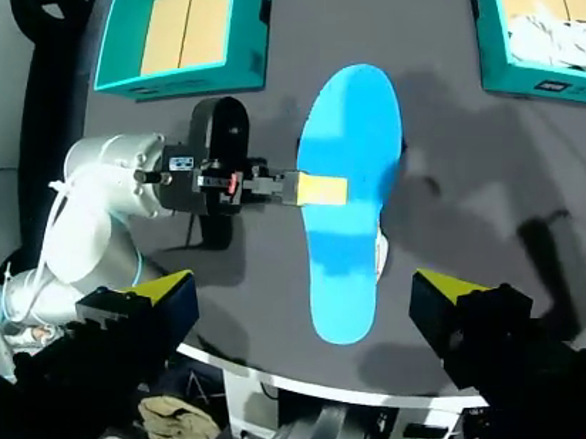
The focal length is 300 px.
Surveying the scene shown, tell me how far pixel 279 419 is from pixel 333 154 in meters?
1.079

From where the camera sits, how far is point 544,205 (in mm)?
388

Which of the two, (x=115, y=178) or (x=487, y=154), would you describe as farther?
(x=487, y=154)

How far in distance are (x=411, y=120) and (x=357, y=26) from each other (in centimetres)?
19.6

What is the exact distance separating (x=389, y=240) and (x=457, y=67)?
31.9 centimetres

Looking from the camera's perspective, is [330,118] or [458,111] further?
[458,111]

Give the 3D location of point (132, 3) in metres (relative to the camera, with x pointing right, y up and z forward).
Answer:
(-0.415, 0.515, 0.530)

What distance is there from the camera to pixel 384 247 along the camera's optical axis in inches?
19.24

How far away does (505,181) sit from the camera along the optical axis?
1.340ft

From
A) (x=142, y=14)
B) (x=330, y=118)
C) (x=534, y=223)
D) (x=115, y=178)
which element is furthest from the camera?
(x=142, y=14)

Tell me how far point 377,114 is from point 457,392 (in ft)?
1.994

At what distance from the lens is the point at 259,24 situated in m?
0.466

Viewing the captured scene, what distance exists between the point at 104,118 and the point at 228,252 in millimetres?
538

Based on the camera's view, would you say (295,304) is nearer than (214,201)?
No

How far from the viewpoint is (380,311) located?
1.716 ft

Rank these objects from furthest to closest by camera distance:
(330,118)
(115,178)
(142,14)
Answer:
(142,14), (115,178), (330,118)

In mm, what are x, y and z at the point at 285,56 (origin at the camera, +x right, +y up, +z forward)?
(-17, 301, 500)

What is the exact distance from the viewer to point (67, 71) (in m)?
1.821

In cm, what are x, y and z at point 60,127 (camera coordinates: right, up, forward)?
(-201.2, 68.2, 193.3)

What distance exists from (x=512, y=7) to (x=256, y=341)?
84.4 cm

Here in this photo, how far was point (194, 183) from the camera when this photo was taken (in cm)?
21.7

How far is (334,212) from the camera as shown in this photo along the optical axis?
0.247 metres

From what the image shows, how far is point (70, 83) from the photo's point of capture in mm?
1861
